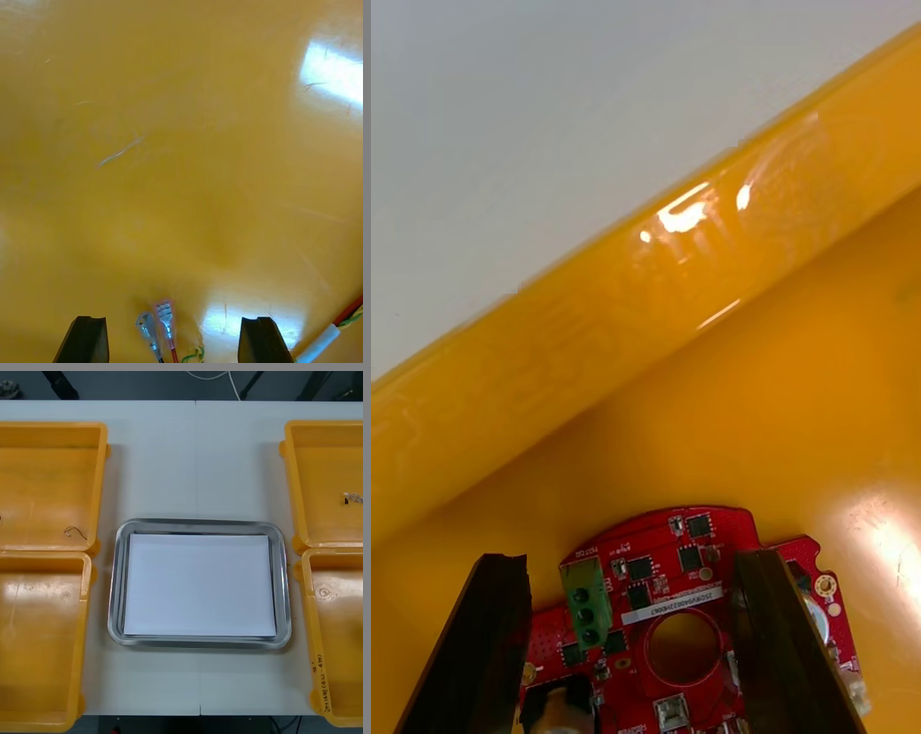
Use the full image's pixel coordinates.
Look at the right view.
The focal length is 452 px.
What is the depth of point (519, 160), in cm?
11.2
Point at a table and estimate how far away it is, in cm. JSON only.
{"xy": [543, 115], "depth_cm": 11.1}
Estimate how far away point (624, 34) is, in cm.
11.1
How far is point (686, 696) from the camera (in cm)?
12.0
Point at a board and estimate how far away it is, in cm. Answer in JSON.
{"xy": [680, 598], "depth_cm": 12.0}
